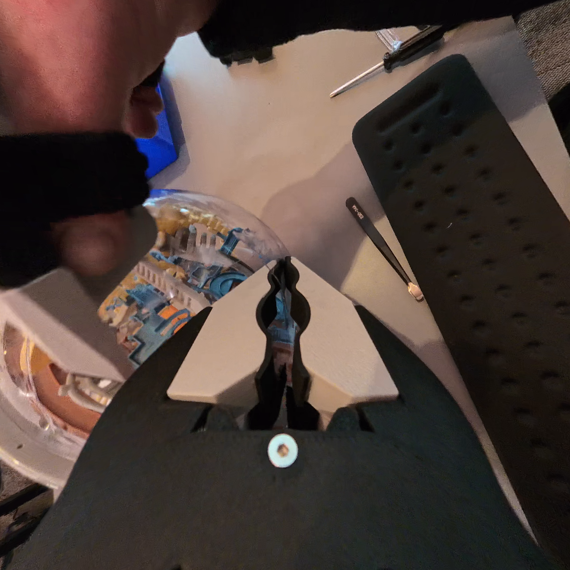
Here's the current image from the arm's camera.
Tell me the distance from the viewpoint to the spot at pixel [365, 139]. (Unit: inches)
Around 9.1 in
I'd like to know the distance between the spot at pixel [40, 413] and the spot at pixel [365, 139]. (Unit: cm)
Around 30.6 cm
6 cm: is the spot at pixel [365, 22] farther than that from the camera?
Yes
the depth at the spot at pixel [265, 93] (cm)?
Around 29.7 cm
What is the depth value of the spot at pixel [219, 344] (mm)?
Around 78 mm
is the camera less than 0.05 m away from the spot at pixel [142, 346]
No
